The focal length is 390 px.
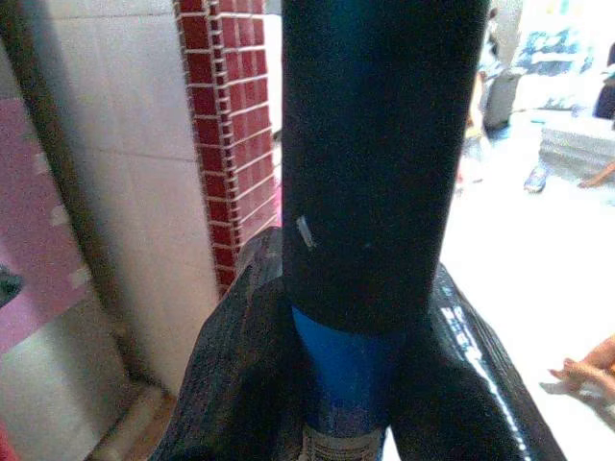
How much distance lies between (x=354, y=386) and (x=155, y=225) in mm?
784

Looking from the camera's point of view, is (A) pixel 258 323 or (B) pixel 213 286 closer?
(A) pixel 258 323

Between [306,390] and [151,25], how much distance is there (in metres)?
0.632

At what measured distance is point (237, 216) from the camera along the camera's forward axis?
0.696 m

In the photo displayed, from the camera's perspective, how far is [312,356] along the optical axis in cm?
6.2

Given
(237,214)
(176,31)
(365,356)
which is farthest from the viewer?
(237,214)

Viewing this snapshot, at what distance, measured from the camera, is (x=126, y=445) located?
36.36 inches

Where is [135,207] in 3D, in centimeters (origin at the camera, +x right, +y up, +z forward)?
(-34.8, 3.9, 78.0)

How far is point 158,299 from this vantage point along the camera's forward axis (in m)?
0.896

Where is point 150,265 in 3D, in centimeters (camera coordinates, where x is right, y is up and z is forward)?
(-34.8, -8.4, 85.2)

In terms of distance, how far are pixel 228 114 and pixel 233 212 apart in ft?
0.553

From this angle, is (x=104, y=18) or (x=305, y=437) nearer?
(x=305, y=437)

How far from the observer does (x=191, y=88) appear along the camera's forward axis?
0.586 m

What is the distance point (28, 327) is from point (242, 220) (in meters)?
0.435

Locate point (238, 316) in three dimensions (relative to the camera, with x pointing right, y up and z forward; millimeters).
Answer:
(-11, -14, 62)

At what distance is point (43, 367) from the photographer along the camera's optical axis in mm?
747

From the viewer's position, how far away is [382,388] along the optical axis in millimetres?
64

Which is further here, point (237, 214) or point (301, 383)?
point (237, 214)

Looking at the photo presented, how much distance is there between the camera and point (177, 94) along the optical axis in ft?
1.960

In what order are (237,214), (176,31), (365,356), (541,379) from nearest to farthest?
(365,356)
(176,31)
(237,214)
(541,379)

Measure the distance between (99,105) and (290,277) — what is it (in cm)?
75.8

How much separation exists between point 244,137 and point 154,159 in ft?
0.549

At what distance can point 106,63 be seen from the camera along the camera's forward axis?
632 millimetres
